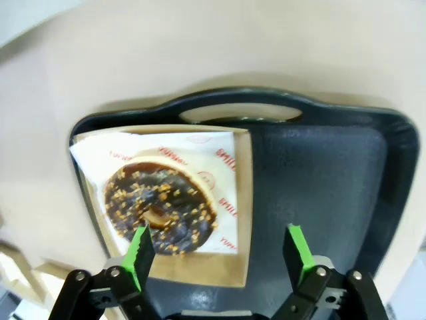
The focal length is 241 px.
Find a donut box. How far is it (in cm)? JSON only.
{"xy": [243, 200], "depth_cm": 17.5}
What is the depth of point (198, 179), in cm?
17.0
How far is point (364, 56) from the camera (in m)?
0.144
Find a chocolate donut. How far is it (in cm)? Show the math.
Location: (160, 207)
Edge pixels: (106, 185), (212, 231)
Span in the image = sqrt((212 - 106)^2 + (231 - 185)^2) = 116 px
Actual span: about 9.0 cm
Distance from the camera = focal length * actual span / span in the image = 241 * 9.0 / 116 = 18.7 cm
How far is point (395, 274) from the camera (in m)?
0.228
